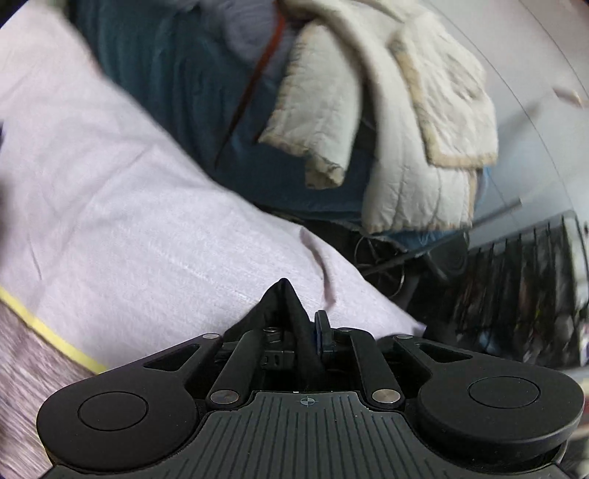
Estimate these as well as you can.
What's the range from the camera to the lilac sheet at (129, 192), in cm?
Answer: It's about 21.8 cm away.
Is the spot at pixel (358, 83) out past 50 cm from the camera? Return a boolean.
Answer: False
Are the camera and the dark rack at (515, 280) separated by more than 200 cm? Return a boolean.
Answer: False
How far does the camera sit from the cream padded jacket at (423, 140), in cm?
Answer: The cream padded jacket at (423, 140) sits about 38.1 cm away.
